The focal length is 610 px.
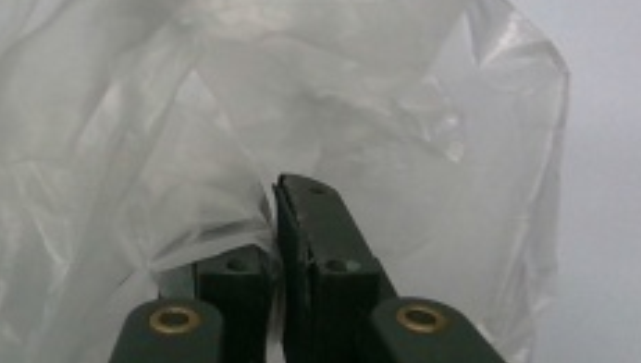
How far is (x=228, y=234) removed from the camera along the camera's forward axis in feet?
0.316

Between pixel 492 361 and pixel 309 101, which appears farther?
pixel 309 101

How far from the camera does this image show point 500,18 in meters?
0.184

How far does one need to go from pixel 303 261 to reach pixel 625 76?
0.129 metres

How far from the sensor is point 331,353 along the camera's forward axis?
7.7 cm

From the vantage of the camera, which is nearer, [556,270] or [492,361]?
[492,361]

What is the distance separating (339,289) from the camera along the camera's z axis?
7.6cm

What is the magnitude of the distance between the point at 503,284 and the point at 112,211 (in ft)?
0.258

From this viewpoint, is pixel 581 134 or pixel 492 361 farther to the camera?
pixel 581 134

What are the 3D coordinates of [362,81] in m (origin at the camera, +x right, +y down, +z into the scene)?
(0.010, -0.026, 0.164)

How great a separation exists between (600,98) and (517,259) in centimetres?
6.2

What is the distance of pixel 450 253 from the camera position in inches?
5.32

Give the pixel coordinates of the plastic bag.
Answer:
(198, 137)

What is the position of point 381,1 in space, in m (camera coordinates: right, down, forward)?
(0.017, -0.051, 0.178)

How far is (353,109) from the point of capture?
0.157 meters

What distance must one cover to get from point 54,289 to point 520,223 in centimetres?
9.7

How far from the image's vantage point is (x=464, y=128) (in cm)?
15.9

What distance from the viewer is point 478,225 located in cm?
13.9
